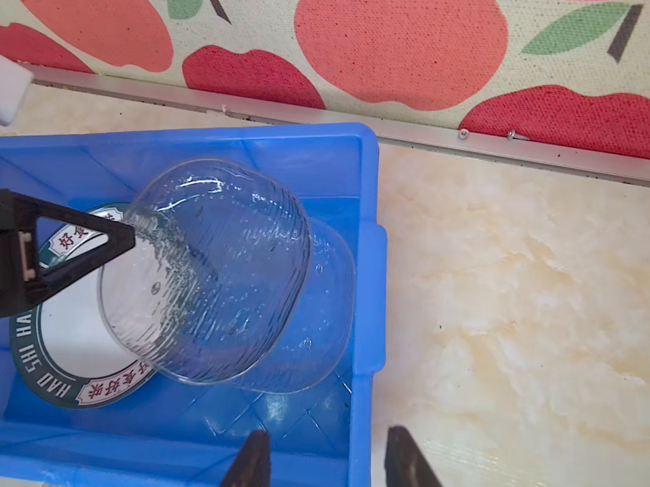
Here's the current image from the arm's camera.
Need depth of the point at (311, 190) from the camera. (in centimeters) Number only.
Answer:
35.8
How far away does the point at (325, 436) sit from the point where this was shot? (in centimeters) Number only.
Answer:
30.5
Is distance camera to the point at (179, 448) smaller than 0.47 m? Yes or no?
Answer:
Yes
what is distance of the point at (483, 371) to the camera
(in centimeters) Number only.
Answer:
30.6
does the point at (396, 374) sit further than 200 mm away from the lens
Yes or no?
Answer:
Yes
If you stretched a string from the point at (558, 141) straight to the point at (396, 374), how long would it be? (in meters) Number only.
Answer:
0.272
